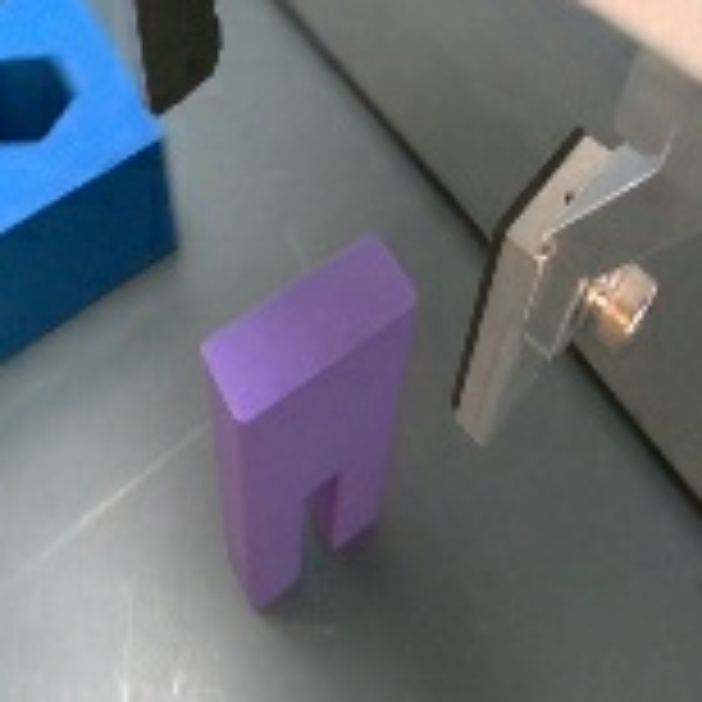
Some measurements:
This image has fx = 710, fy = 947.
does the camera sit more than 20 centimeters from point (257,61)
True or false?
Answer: true
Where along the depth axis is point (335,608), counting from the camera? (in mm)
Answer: That's 247 millimeters.
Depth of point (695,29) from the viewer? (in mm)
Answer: It's about 68 millimeters away.
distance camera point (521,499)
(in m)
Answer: Somewhere near 0.272 meters.
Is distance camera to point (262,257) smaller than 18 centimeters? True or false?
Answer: false
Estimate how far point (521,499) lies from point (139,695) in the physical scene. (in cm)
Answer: Roughly 14.7 centimeters.
